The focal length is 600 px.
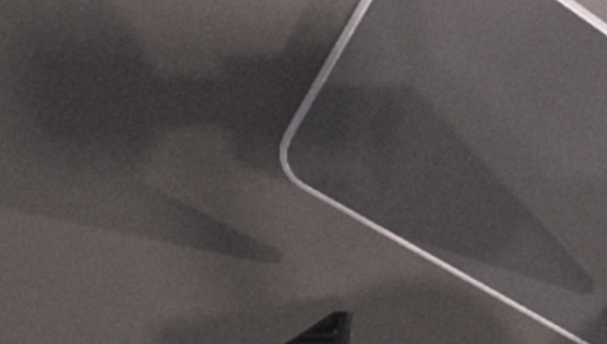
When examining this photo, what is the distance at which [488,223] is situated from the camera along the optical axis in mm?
152

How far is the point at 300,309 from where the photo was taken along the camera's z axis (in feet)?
0.581

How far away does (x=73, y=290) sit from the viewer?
184mm

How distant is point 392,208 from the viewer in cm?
15.4

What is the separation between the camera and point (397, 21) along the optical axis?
138 millimetres

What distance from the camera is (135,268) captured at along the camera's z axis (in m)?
0.179

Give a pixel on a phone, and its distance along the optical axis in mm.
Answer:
[562, 161], 143 mm

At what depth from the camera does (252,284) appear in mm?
176

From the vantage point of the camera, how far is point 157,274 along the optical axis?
179mm
